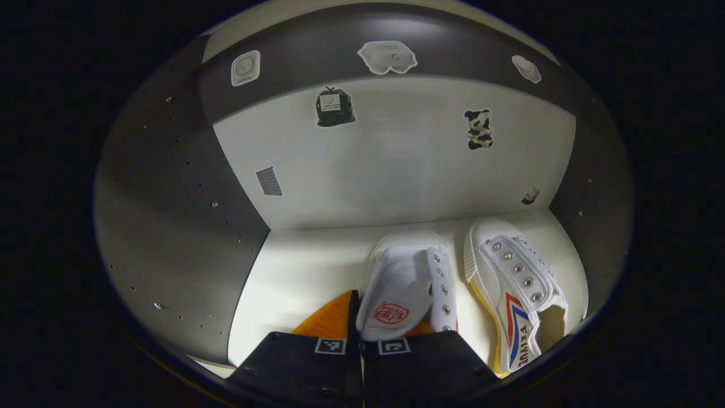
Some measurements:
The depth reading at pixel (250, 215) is 22.4 cm.
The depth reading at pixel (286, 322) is 14.7 cm.
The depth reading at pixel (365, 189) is 20.2 cm.
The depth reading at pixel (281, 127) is 15.1 cm.
